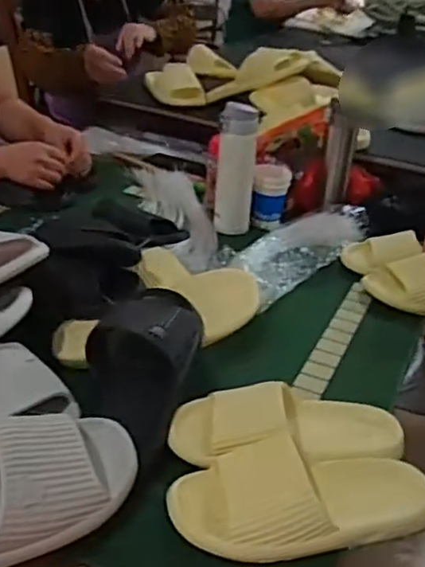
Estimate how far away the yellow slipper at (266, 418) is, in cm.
70.1
